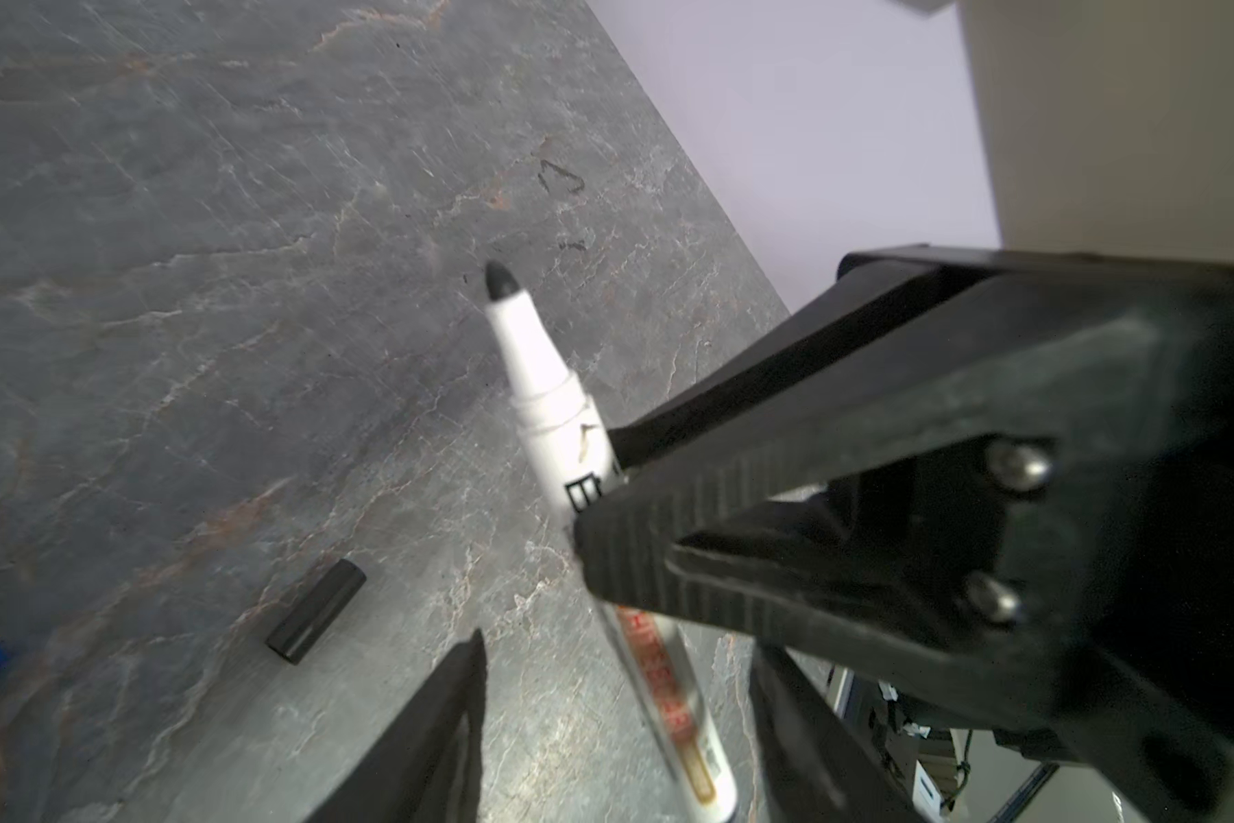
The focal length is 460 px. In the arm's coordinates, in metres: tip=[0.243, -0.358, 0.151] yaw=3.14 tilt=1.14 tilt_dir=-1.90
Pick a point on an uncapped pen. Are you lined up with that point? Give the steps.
Uncapped pen: pixel (535, 364)
Where the gripper would land, going straight down: (604, 673)
Gap right in the picture ≈ -0.037 m
Gap up in the picture ≈ 0.035 m
Picture right, in the arm's axes = (cos(yaw), sin(yaw)) = (cos(3.14), sin(3.14)) = (-1.000, 0.002)
Picture up, in the arm's axes = (-sin(yaw), cos(yaw)) = (-0.002, -1.000)
Move = gap right × picture right + gap up × picture up = -0.037 × (-1.000, 0.002) + 0.035 × (-0.002, -1.000) = (0.037, -0.035) m
New position = tip + move = (0.243, -0.358) + (0.037, -0.035) = (0.280, -0.393) m
Distance to move = √(0.037² + (-0.035)²) = 0.051 m
Lined up (within 0.02 m)? 0.051 ≥ 0.02, so no
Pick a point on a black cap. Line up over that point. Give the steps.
Black cap: pixel (317, 610)
Where the gripper would land, going straight down: (604, 673)
Gap right in the picture ≈ -0.044 m
Gap up in the picture ≈ 0.025 m
Picture right, in the arm's axes = (cos(yaw), sin(yaw)) = (cos(3.14), sin(3.14)) = (-1.000, 0.002)
Picture up, in the arm's axes = (-sin(yaw), cos(yaw)) = (-0.002, -1.000)
Move = gap right × picture right + gap up × picture up = -0.044 × (-1.000, 0.002) + 0.025 × (-0.002, -1.000) = (0.044, -0.025) m
New position = tip + move = (0.243, -0.358) + (0.044, -0.025) = (0.287, -0.383) m
Distance to move = √(0.044² + (-0.025)²) = 0.051 m
Already lined up (within 0.02 m)? 0.051 ≥ 0.02, so no
